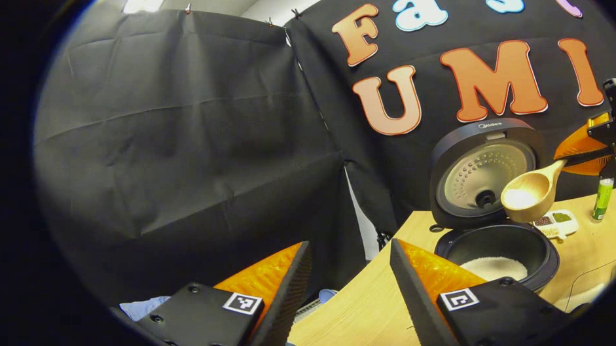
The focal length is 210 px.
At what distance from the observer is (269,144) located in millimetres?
860

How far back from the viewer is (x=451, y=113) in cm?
61.8

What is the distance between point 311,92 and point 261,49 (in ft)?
1.351

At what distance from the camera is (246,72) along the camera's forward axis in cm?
81.5

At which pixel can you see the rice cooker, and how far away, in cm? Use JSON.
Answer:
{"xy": [495, 244], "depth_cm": 31.3}

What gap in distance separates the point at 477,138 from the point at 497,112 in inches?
19.63

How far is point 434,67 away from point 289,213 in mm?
914

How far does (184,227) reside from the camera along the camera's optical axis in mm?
561

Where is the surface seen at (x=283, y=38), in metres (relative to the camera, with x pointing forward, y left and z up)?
(1.045, 0.198, 0.935)

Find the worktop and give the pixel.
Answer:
(356,316)

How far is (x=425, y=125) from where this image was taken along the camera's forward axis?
28.81 inches

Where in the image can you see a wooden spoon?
(529,195)

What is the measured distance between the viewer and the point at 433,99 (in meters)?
0.654

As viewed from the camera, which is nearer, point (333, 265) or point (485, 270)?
point (485, 270)

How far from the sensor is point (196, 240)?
1.924 feet

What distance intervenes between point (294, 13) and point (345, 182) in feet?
4.315

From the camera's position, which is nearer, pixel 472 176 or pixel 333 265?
pixel 472 176

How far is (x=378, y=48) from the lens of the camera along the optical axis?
73.9 centimetres

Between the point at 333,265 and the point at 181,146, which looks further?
the point at 333,265

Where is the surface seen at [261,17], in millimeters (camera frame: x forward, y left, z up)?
(1171, 440, 1339)
